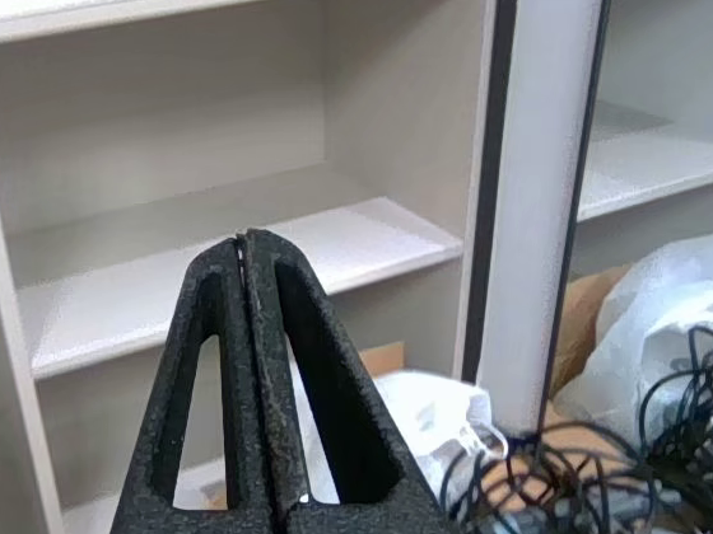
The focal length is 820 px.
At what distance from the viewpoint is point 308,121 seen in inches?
49.41

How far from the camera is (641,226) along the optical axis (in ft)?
4.794

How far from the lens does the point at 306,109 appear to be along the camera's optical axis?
1.244 m

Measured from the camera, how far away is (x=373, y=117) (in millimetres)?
1176

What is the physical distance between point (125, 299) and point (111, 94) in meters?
0.310

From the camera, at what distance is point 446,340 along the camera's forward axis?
1.167 meters

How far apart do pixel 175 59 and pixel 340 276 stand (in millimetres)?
387

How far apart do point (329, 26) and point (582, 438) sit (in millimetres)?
654

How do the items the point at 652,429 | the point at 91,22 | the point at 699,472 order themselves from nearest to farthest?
the point at 91,22
the point at 699,472
the point at 652,429

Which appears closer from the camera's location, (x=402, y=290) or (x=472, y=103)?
(x=472, y=103)

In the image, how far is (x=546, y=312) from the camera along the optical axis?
1042 mm

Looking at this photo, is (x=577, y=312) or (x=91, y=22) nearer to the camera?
(x=91, y=22)

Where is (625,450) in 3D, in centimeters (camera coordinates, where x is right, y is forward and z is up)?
(31.8, 108.5, -22.5)

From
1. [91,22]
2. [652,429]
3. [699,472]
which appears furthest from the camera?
[652,429]

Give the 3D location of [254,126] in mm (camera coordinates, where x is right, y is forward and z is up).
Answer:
(-153, 1210, 206)

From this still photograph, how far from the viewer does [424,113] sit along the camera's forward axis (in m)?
1.075

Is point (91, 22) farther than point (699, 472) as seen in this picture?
No

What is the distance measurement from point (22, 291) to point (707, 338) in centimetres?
82.5

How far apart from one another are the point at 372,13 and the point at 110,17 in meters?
0.474

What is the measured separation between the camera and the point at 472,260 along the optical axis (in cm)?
109.2

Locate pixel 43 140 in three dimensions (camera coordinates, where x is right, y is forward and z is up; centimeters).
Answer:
(-41.3, 104.1, 17.0)

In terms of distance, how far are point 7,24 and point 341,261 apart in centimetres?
50.0

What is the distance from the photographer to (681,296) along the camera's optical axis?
43.43 inches
